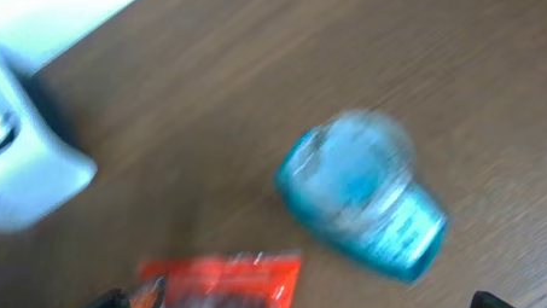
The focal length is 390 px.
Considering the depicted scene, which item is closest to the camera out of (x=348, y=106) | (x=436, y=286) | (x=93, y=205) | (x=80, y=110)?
(x=436, y=286)

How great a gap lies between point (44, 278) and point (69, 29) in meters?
0.229

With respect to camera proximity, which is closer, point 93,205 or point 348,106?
point 348,106

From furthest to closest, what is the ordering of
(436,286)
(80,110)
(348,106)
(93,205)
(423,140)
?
(80,110)
(93,205)
(348,106)
(423,140)
(436,286)

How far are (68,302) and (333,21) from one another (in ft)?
1.032

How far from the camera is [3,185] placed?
29.9 centimetres

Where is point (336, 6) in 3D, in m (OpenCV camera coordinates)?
(0.054, -0.125, 0.334)

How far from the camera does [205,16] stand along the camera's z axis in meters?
0.367

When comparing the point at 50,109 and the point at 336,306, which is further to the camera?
the point at 50,109

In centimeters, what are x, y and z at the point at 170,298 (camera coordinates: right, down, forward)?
(-6.8, 9.6, 26.0)

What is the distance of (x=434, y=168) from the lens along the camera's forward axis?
0.894ft

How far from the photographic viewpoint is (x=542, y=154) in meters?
0.256

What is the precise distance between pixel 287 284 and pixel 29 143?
8.34 inches

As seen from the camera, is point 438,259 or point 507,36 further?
point 507,36

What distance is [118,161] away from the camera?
0.344 metres

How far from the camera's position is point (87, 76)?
1.254ft

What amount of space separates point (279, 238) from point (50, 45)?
0.294 metres

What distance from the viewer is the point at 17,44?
375mm

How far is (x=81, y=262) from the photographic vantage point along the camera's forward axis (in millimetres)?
324

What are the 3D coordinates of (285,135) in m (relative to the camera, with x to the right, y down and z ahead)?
(0.010, -0.014, 0.310)

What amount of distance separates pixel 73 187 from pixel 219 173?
0.420ft

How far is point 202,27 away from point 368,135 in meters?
0.292

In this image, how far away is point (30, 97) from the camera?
322 mm
